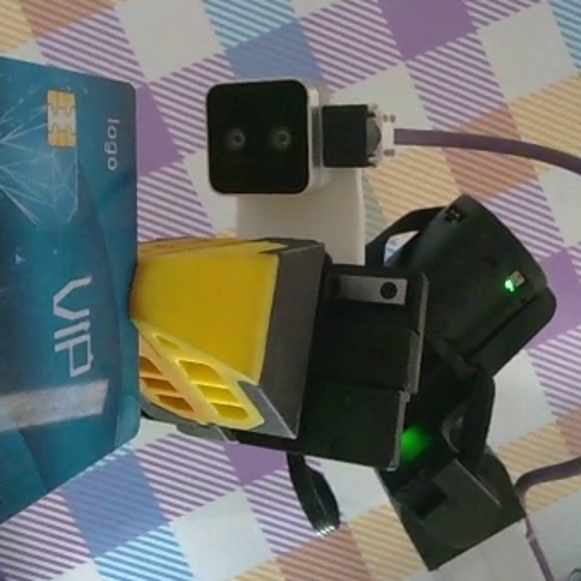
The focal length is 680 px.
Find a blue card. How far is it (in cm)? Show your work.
Location: (43, 132)
Edges: (43, 68), (48, 491)
Size in pixels = √((48 - 43)² + (491 - 68)²) = 423 px
Physical size ≈ 8.4 cm
Depth = focal length × physical size / size in pixels = 680 × 8.4 / 423 = 13.5 cm
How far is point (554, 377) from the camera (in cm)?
76.0
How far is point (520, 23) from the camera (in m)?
0.745
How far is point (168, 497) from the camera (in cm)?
72.2
